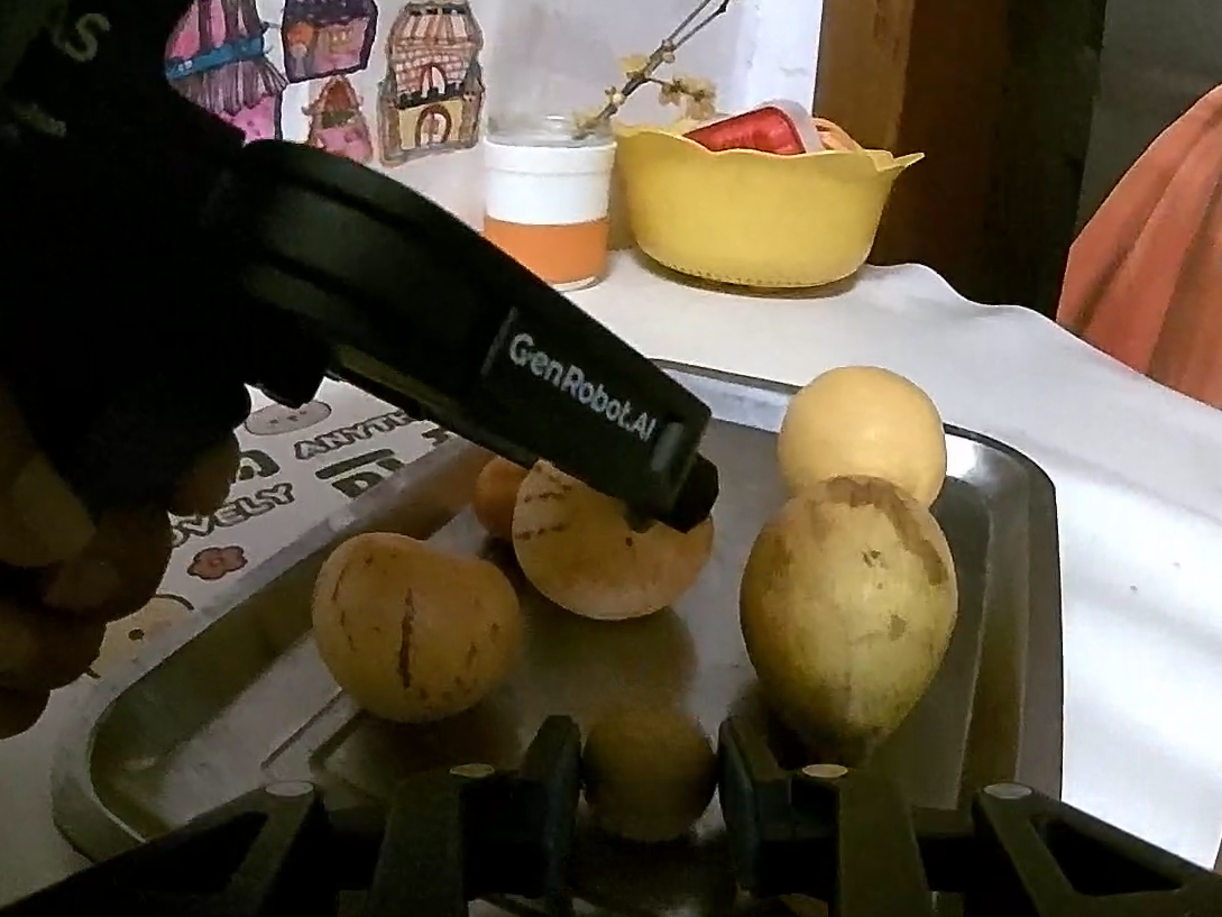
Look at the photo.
Question: Teleop here, how wide is the small brownish-yellow fruit located at [419, 631] so I can set the jaws (inches)? Round it.
Answer: 2 in, roughly.

Question: Please tell me whether the small brownish-yellow fruit located at [419, 631] or the small brown ball-shaped fruit located at [650, 762] is farther from the camera.
Answer: Probably the small brownish-yellow fruit.

Question: Distance of the tray located at [232, 706] from the lens (inches)? Round it.
Answer: Somewhere near 7 in.

Question: For this image, determine the depth of the yellow bowl located at [762, 220]. Measure in inches. Round it.
Answer: Close to 19 in.

